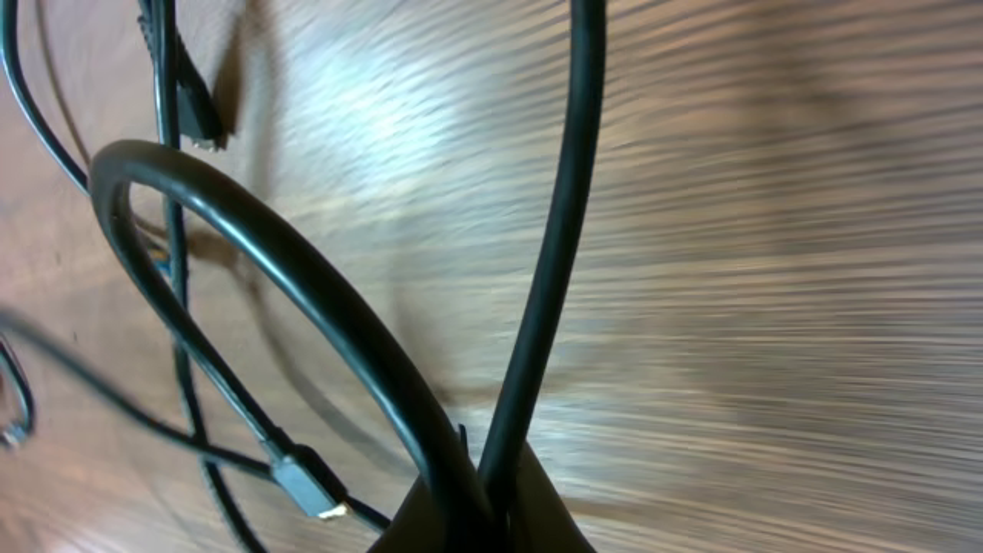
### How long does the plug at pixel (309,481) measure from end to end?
0.03 m

